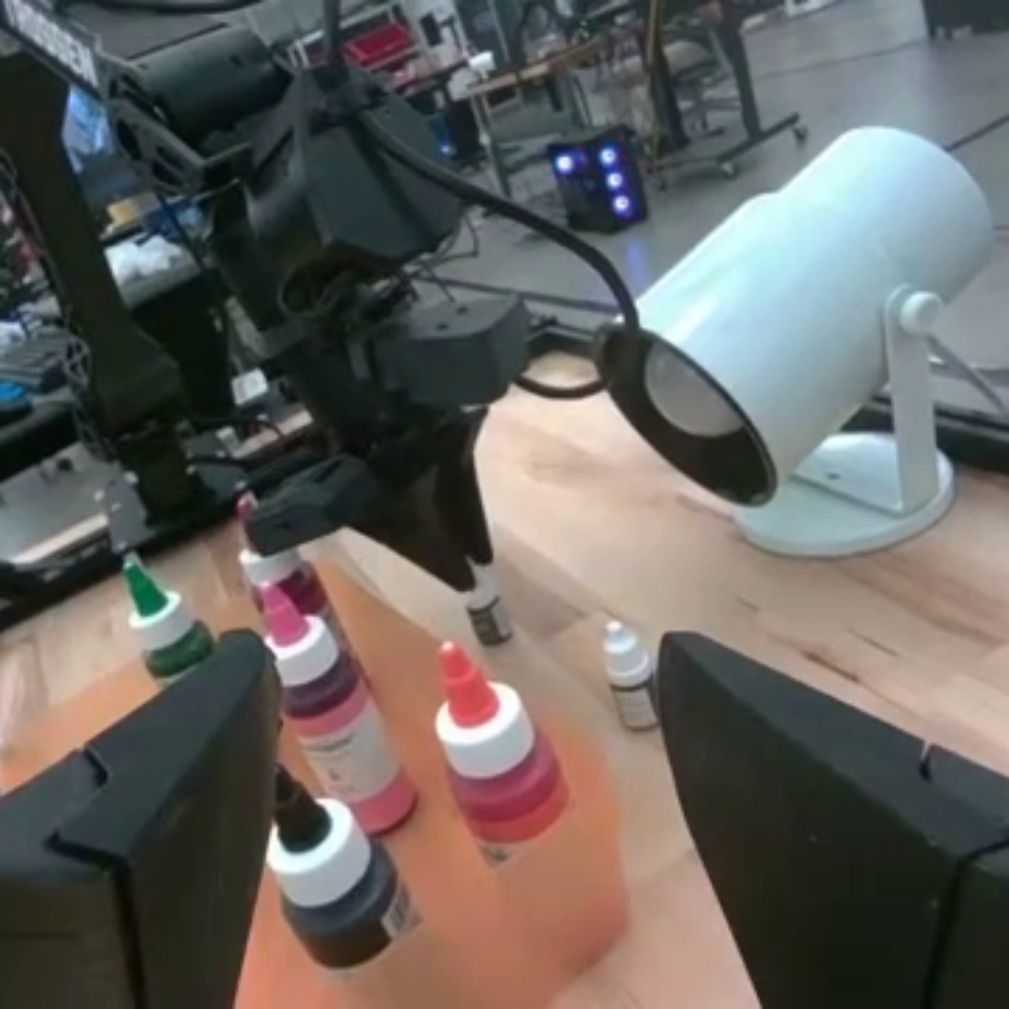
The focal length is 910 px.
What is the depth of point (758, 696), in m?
0.086
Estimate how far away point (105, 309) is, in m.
0.665
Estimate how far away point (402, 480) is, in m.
0.404
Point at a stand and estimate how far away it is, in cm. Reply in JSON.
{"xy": [864, 494], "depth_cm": 44.1}
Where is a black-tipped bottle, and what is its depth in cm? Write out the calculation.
Location: (346, 906)
Edges: (281, 891), (365, 835)
Size in pixels = sqrt((365 - 281)**2 + (891 - 835)**2) = 101 px
True size ~ 2.8 cm
Depth = focal length * true size / size in pixels = 910 * 2.8 / 101 = 25.2 cm
